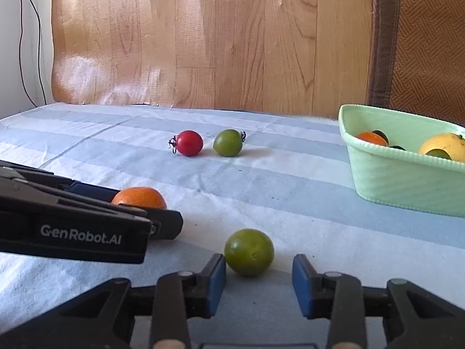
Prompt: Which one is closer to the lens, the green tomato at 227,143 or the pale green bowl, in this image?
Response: the pale green bowl

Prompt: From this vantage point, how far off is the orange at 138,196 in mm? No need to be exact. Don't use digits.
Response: one hundred eighty-five millimetres

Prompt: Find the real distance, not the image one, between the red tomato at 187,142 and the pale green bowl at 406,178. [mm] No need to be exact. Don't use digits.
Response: two hundred thirteen millimetres

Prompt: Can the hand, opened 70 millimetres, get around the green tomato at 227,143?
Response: yes

